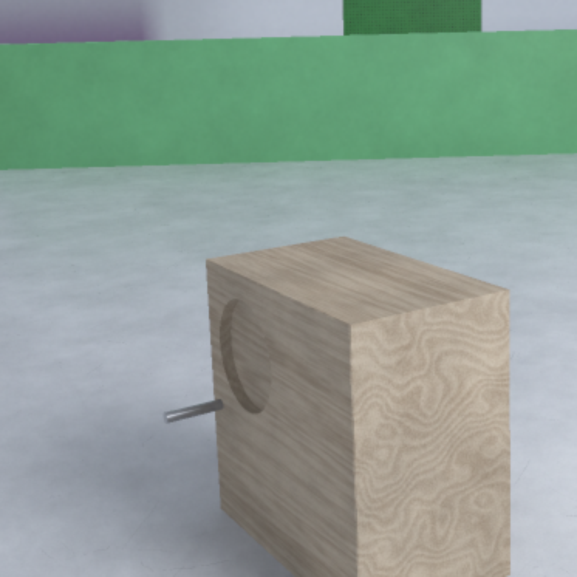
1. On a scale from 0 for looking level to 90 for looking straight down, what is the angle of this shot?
15 deg
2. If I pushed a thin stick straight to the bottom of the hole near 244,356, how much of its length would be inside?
0.005 m
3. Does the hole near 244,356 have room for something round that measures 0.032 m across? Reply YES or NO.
YES
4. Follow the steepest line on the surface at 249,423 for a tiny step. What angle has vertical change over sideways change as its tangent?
90 deg
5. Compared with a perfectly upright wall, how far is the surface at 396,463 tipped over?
0 deg
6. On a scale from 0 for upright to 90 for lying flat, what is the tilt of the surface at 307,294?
89 deg
